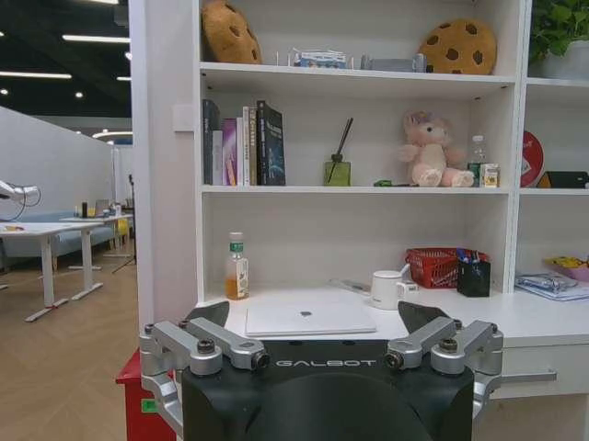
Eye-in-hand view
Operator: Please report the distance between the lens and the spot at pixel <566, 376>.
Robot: Roughly 85.5 centimetres.
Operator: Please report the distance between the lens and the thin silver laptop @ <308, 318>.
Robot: Roughly 91.6 centimetres.
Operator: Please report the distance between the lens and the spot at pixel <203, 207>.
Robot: Roughly 108.1 centimetres.
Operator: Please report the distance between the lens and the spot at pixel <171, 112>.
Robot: Roughly 124.9 centimetres.
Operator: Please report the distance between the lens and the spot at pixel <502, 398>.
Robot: Roughly 86.3 centimetres.
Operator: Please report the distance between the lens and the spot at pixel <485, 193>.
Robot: Roughly 116.3 centimetres.
